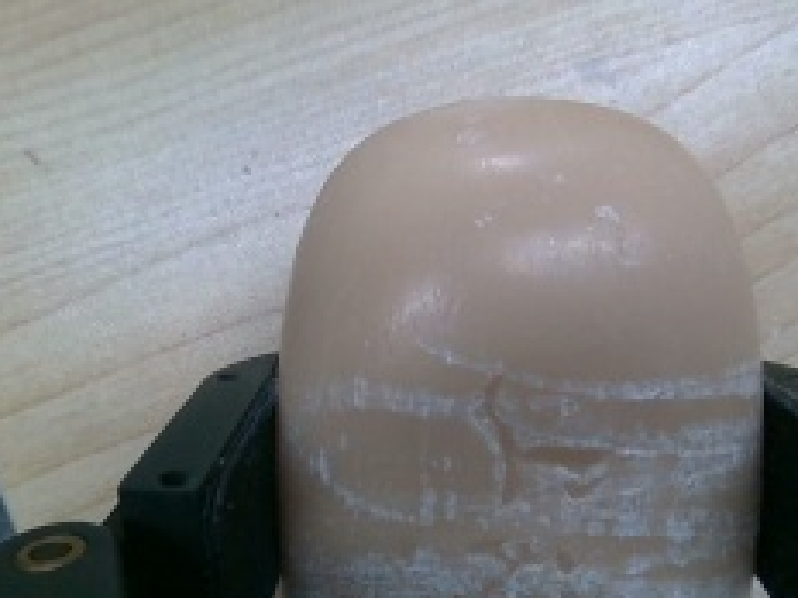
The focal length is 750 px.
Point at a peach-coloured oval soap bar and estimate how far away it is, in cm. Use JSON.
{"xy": [521, 424], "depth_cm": 7.4}
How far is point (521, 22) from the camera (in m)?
0.109
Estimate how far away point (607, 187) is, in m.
0.076
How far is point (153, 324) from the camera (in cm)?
11.4
